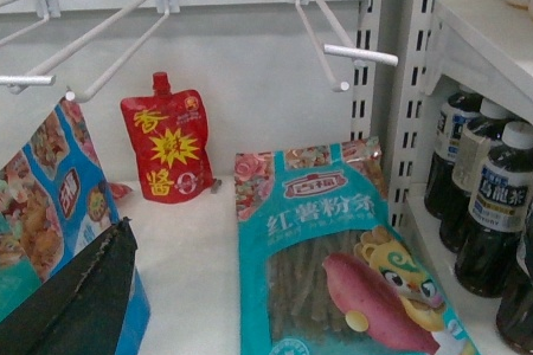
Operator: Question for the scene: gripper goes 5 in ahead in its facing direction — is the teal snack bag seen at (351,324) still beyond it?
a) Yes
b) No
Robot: a
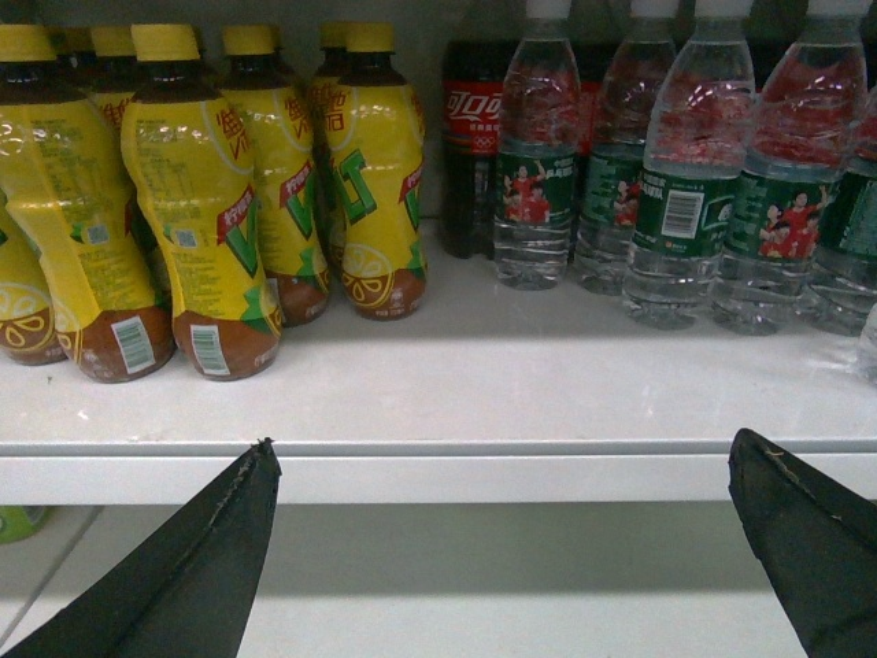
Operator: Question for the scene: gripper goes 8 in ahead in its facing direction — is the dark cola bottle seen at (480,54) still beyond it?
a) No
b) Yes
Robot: b
